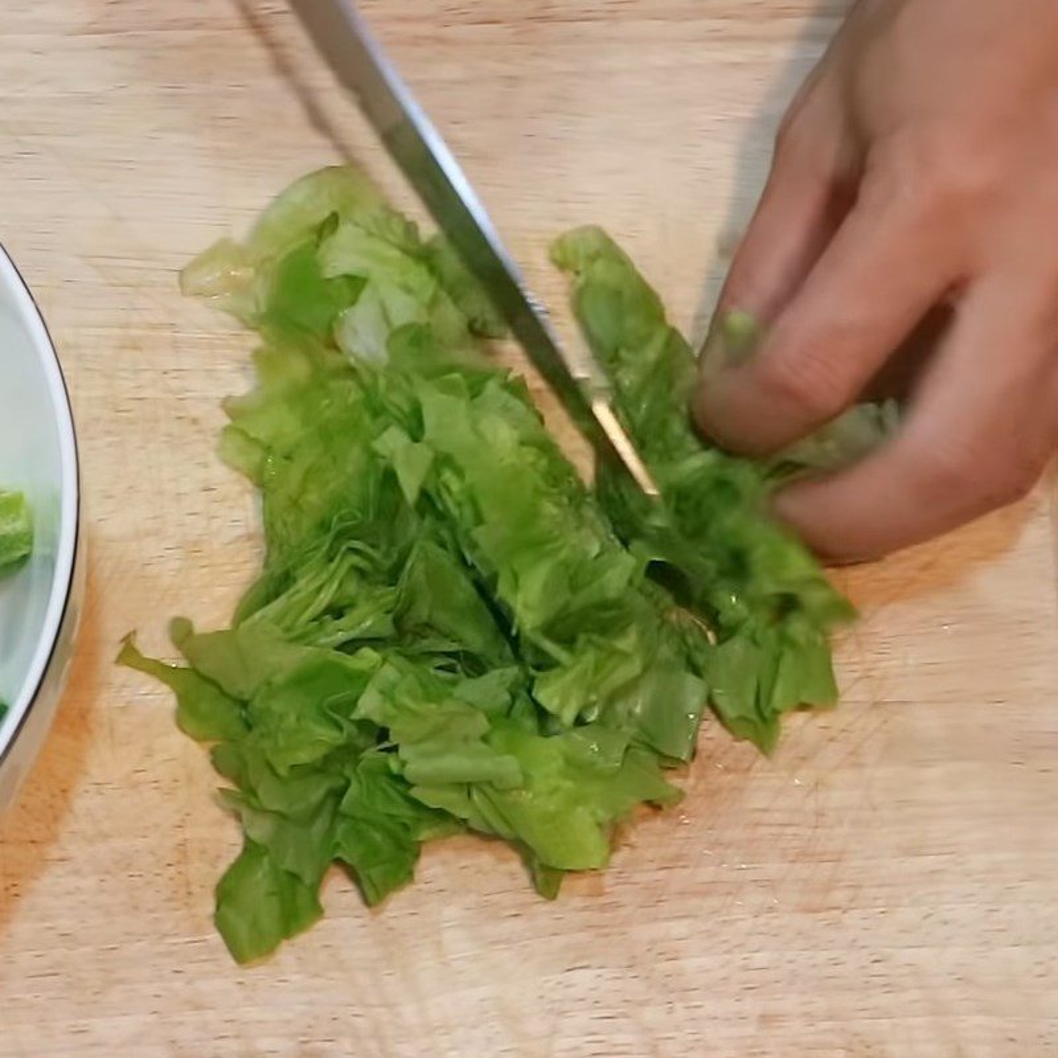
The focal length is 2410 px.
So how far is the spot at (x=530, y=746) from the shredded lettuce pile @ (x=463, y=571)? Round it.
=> 2 inches.
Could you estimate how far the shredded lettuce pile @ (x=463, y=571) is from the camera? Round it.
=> 24 inches.
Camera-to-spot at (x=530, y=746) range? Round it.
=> 23 inches.
